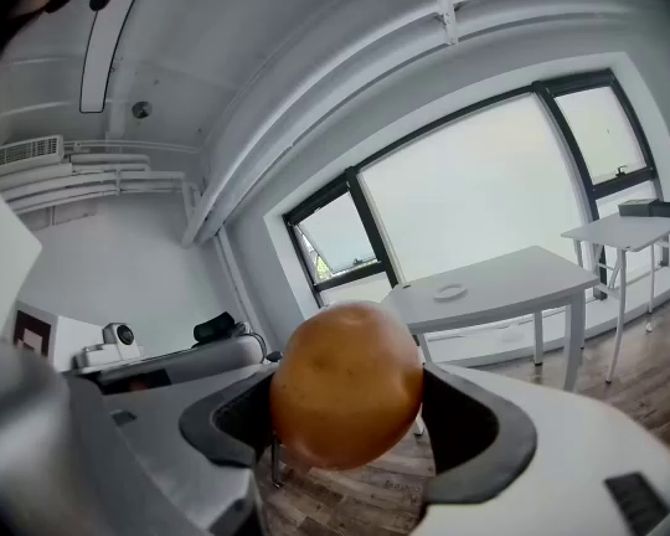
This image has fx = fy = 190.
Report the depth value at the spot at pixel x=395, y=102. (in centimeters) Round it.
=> 93 centimeters.
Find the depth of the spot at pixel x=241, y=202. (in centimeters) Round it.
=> Estimated at 177 centimeters.
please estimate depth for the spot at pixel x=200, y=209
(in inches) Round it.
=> Roughly 59 inches.
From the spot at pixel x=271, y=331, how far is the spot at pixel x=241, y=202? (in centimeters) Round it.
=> Best guess: 152 centimeters.
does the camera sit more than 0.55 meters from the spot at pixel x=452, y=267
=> Yes.
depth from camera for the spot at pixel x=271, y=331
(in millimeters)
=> The camera is 2206 millimeters from the spot at pixel x=271, y=331.
